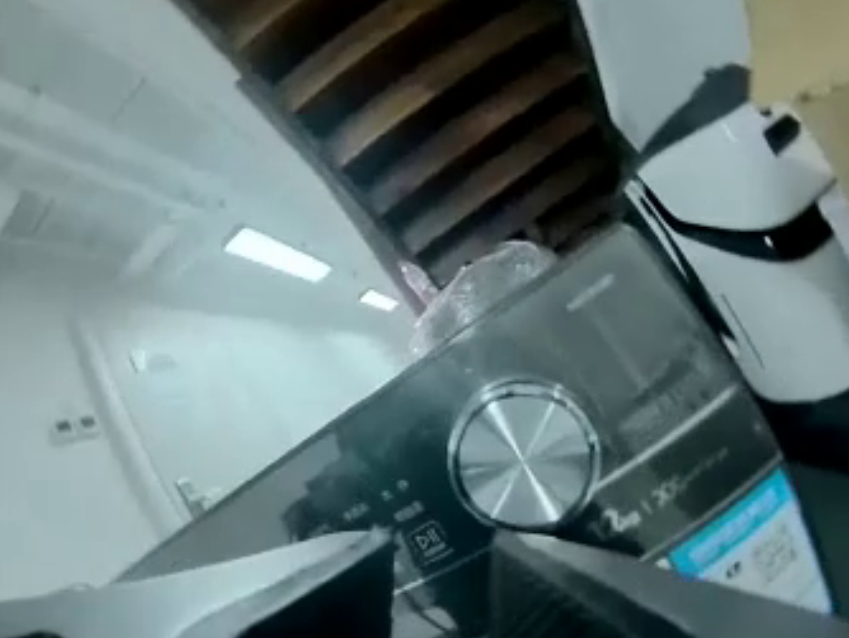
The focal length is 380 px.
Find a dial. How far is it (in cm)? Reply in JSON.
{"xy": [522, 456], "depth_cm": 15.2}
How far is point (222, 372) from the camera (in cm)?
213.0
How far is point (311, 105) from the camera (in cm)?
119.5
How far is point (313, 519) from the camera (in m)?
0.191
